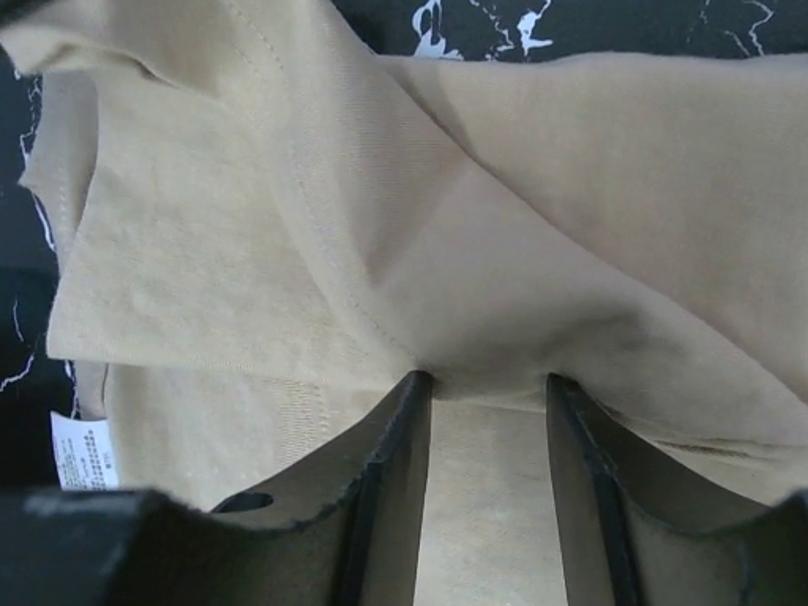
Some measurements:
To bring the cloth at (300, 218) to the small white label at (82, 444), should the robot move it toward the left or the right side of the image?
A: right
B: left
B
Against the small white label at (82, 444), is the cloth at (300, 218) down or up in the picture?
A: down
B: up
B
